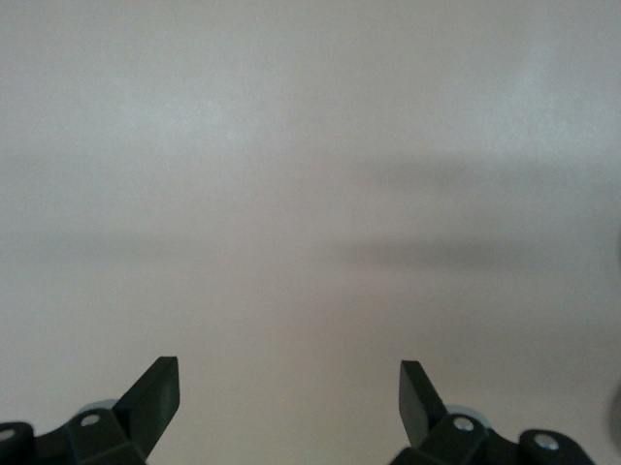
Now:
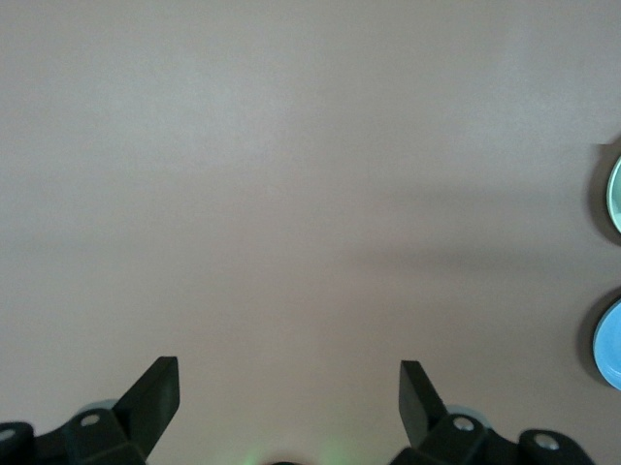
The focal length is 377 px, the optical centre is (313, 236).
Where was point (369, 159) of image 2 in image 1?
[351, 210]
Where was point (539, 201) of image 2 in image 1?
[566, 260]
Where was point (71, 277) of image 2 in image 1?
out of view
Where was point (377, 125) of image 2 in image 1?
[361, 167]
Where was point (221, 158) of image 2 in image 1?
[164, 210]
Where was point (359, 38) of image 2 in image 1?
[336, 57]
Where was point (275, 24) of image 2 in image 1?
[226, 41]
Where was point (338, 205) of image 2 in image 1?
[313, 267]
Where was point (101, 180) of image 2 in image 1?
[14, 238]
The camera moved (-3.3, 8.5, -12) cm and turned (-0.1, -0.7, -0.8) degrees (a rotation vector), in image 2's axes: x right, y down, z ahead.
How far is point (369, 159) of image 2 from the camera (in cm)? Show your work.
In image 1: (351, 210)
Lens distortion: small
Corrected for the turn = (351, 210) rotated by (0.1, 0.7, 0.8) degrees = (356, 210)
Parallax in y = 210 − 159 = 51 px
Pixels from centre = 210 − 236 = -26 px
Depth = (focal length × move down − pixels from centre × move ahead) / parallax = (377 × 8.5 − (-26) × (-12)) / 51 = (3204.5 − 312) / 51 = 2892.5 / 51 = 56.7 cm
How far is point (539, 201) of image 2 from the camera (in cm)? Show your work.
In image 1: (566, 260)
Lens distortion: small
Corrected for the turn = (566, 260) rotated by (0.1, 0.7, 0.8) degrees = (572, 263)
Parallax in y = 263 − 201 = 62 px
Pixels from centre = 263 − 236 = 27 px
Depth = (focal length × move down − pixels from centre × move ahead) / parallax = (377 × 8.5 − 27 × (-12)) / 62 = (3204.5 − (-324)) / 62 = 3528.5 / 62 = 56.9 cm
